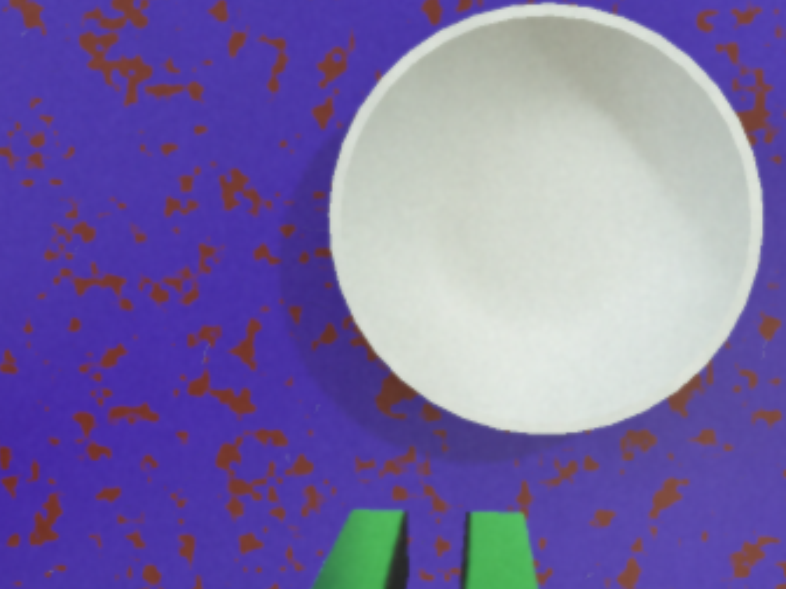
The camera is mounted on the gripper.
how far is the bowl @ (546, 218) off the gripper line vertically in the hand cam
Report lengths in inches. 1.8 inches up.
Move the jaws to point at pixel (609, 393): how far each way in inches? 1.6 inches to the right, 0.0 inches up.
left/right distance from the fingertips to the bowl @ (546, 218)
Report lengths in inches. 0.9 inches to the right.
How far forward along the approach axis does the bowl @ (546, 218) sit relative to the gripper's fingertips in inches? 4.1 inches.
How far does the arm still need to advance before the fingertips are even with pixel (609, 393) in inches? 3.4 inches.
